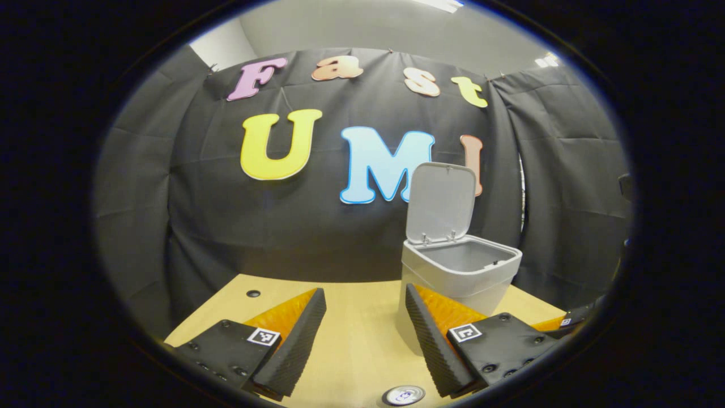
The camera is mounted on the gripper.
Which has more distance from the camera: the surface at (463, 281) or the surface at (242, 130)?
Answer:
the surface at (242, 130)
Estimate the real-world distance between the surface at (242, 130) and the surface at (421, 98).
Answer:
849 mm
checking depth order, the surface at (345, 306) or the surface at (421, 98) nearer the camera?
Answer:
the surface at (345, 306)
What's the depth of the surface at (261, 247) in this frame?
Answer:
658 mm
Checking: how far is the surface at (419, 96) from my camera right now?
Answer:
685 mm
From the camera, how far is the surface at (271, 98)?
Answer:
604 mm
